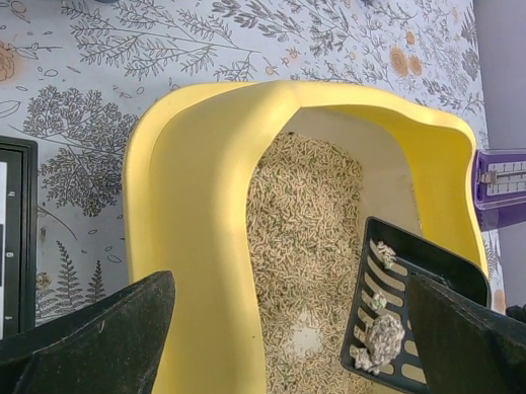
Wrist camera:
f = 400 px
how far sideways is the black slotted scoop at 418,256 from the tool tip -> It comes to 8.5 centimetres to the right.
Would moving the gripper 20 centimetres in its pointing direction leave it still before the black slotted scoop at 418,256? Write 1 for yes and 0 for no. -> 0
